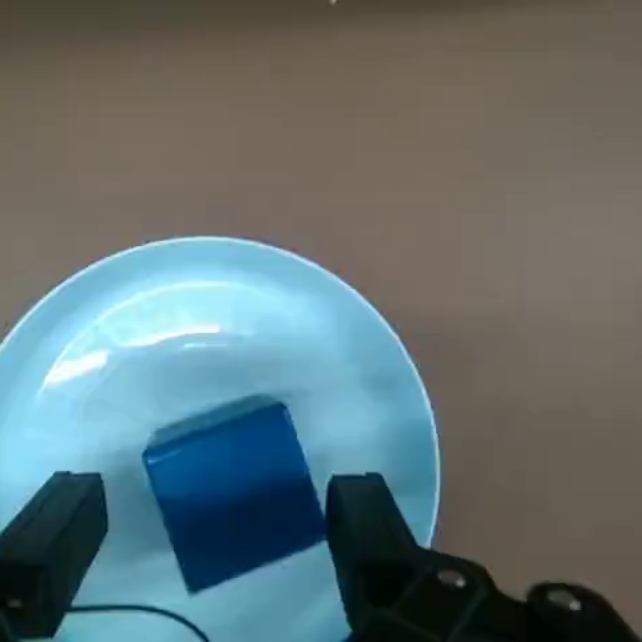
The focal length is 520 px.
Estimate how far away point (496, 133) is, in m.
0.240
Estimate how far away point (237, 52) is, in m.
0.226
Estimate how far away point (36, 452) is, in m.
0.200
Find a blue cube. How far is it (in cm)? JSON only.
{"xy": [229, 478], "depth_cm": 17.3}
